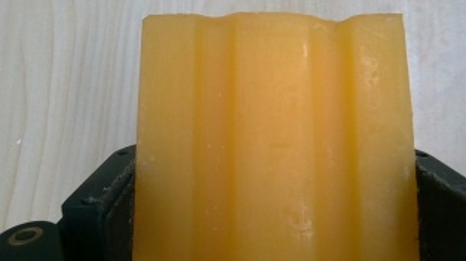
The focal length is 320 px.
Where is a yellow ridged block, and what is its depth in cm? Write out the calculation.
Pixel: (273, 165)
Edge pixels: (137, 166), (414, 166)
Size in pixels = 414 - 137 = 277 px
True size ≈ 6.6 cm
Depth = focal length * true size / size in pixels = 320 * 6.6 / 277 = 7.6 cm
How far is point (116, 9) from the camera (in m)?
0.201
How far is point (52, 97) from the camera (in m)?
0.196
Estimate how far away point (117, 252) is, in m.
0.072
